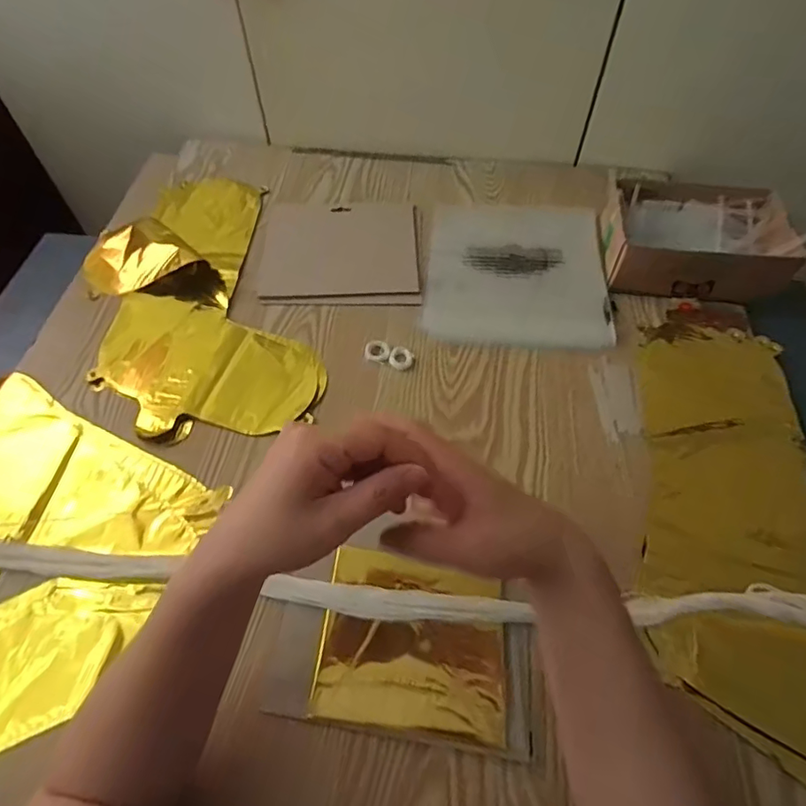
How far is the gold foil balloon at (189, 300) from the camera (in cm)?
62.3
